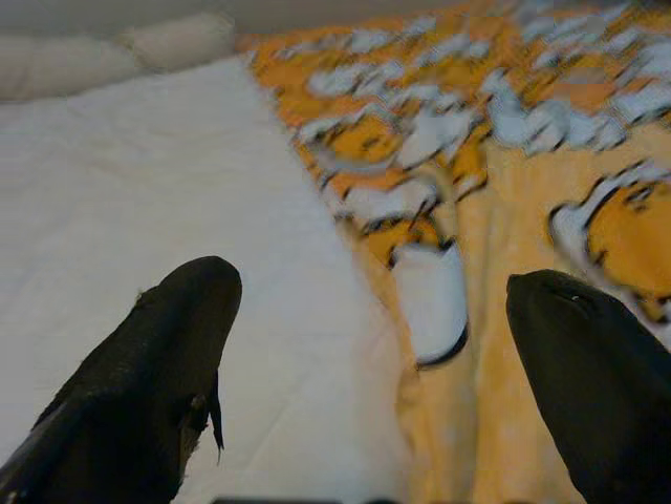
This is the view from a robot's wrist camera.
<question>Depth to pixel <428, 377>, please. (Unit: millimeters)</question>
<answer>That's 270 millimeters.</answer>
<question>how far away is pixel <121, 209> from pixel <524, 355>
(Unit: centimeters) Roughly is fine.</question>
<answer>Around 55 centimeters, point to point.</answer>
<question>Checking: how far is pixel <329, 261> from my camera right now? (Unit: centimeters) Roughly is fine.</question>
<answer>Around 41 centimeters.</answer>
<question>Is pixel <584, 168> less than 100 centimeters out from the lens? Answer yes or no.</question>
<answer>yes</answer>
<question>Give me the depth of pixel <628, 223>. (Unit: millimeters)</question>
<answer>That's 364 millimeters.</answer>
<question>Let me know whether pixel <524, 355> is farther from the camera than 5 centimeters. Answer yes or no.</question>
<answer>yes</answer>
